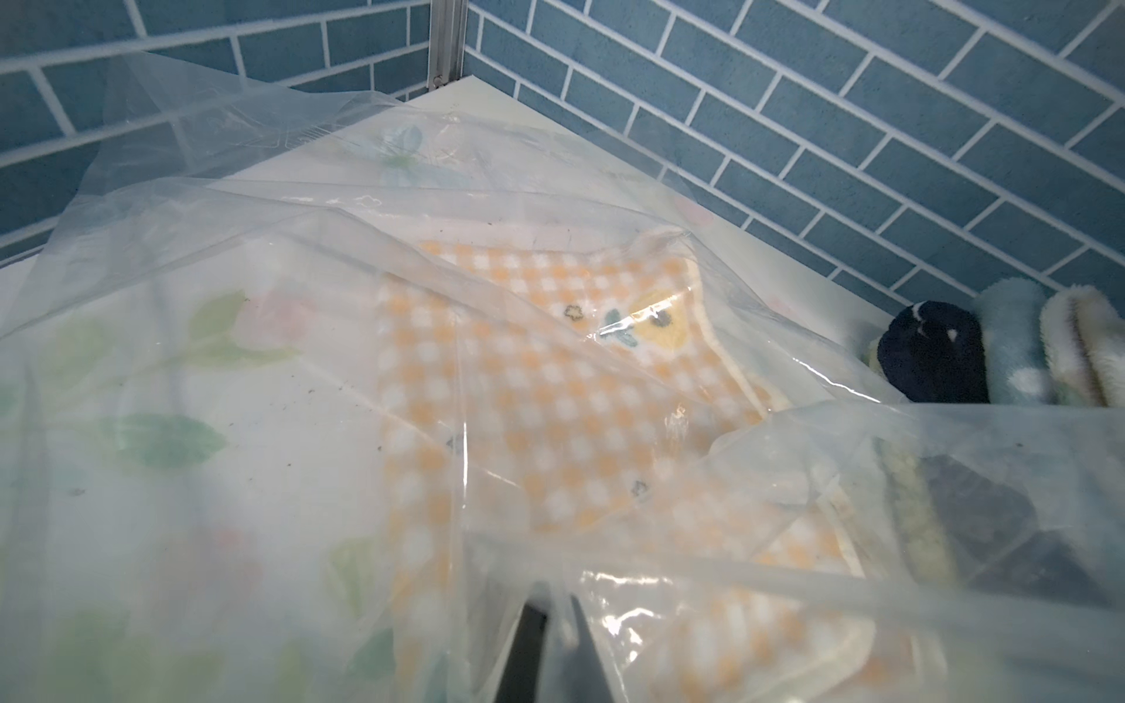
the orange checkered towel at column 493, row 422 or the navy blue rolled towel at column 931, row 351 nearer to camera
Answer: The orange checkered towel, it seems.
